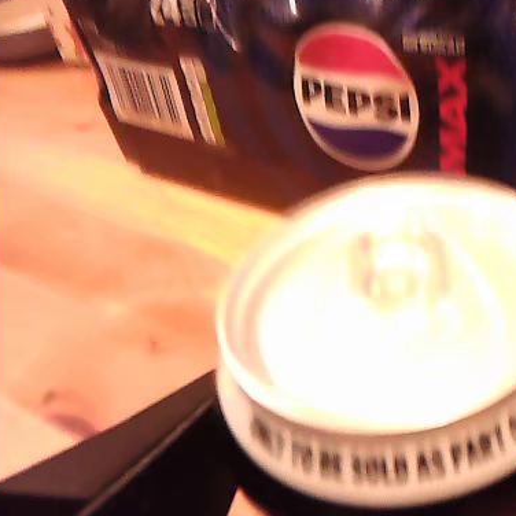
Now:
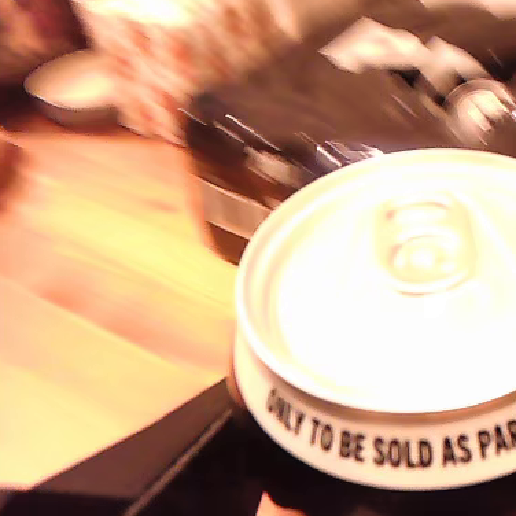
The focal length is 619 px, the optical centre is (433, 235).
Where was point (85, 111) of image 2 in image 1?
[12, 38]
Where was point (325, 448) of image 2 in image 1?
moved
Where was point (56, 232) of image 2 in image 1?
out of view
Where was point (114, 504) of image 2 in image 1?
on the gripper
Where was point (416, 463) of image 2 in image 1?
moved
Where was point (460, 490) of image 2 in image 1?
moved
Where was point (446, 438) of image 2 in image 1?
moved
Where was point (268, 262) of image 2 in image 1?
moved
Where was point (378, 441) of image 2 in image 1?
moved
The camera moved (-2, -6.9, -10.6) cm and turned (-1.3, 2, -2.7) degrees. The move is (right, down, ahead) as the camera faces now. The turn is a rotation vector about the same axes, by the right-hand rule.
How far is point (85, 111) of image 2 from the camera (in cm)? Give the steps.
Match in image 1: (12, 38)
Lens distortion: small
Corrected for the turn = (12, 38) rotated by (1.3, -2, 2.7) degrees = (-13, -4)
Parallax in y = -4 − 111 = -115 px
Pixels from centre = -4 − 235 = -239 px
Depth = (focal length × move down − pixels from centre × move ahead) / parallax = (619 × (-6.9) − (-239) × (-10.6)) / (-115) = (-4271.1 − 2533.4) / (-115) = -6804.5 / (-115) = 59.2 cm
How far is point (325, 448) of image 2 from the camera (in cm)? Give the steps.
Match in image 1: it moved, so can't triangulate
Depth by eye ≈ 7.4 cm
